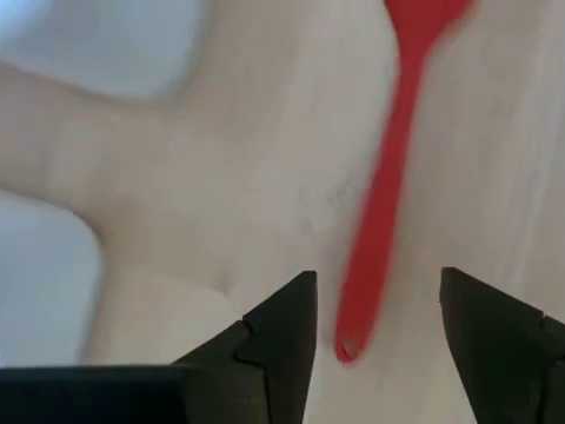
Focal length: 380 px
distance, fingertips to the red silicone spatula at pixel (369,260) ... 0.05 metres
